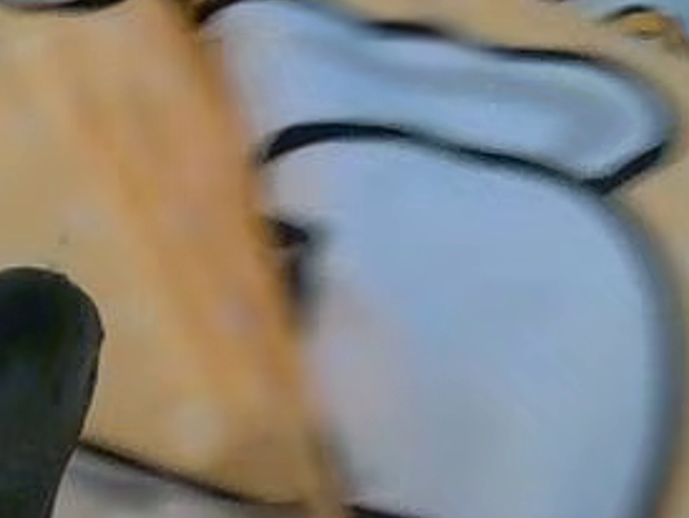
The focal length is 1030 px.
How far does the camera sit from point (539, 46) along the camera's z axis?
0.256 meters

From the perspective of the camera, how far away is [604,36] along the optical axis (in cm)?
26.7

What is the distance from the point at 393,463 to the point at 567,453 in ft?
0.111

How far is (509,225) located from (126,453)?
3.63 inches

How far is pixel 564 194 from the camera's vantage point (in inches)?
8.90

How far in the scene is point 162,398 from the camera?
0.209m

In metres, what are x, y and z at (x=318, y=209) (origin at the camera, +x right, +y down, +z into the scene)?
(-0.006, -0.010, 0.214)

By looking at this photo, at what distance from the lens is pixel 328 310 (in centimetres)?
20.5

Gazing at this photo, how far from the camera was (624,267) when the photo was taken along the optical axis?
0.716 ft

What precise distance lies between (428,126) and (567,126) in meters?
0.034

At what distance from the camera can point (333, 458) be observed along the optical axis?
0.642 feet

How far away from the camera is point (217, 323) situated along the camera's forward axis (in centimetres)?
21.6

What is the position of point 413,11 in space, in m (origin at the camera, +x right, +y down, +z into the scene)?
(0.017, -0.061, 0.254)

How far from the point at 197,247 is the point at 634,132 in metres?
0.106

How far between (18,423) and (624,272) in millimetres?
160

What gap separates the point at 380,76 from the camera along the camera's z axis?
0.236 metres

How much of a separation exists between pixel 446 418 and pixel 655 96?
0.343ft

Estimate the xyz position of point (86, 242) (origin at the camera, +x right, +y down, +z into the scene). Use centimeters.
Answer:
(-5.7, -0.4, 22.5)
